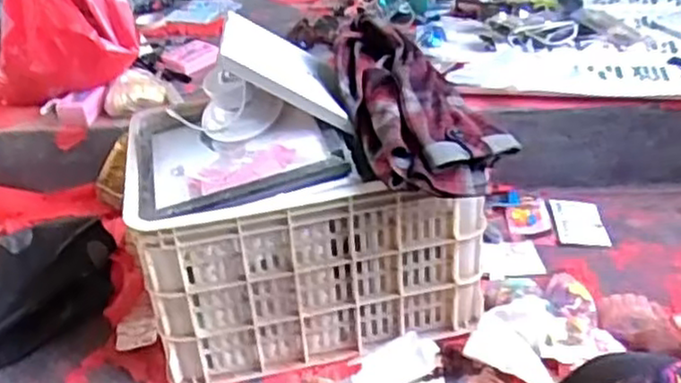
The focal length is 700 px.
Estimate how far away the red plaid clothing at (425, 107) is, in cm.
99.0
